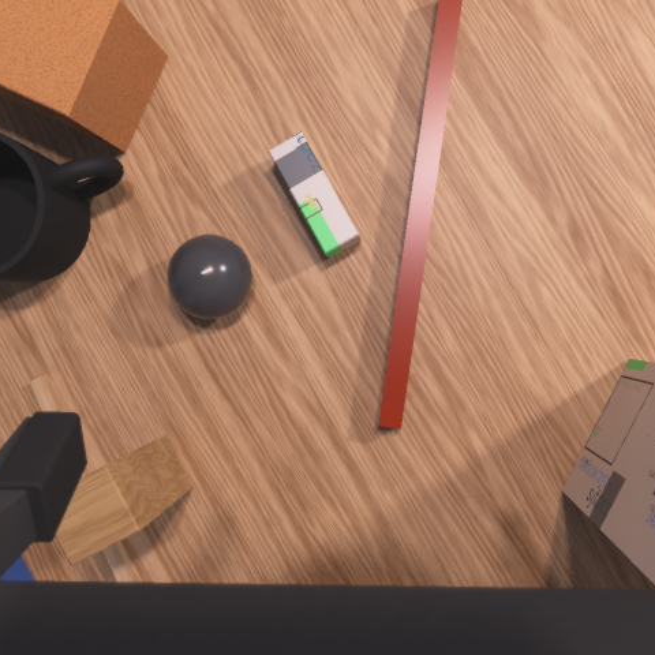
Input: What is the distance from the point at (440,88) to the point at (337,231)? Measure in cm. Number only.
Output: 8.8
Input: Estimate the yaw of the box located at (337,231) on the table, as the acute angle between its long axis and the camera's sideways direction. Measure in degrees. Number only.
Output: 61
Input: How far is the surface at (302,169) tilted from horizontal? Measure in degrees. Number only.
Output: 0
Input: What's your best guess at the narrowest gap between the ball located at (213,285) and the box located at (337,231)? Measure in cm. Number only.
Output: 3.5
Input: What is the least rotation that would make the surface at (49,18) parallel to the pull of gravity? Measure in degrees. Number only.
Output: 90
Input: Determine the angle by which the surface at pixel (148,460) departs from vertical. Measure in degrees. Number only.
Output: 0
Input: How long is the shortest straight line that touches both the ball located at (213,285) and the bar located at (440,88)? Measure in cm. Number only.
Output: 7.3
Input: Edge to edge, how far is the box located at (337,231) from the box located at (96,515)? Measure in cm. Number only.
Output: 12.9
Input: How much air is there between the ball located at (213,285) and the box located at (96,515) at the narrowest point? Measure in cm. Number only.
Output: 6.7
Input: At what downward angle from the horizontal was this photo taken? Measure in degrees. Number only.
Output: 85
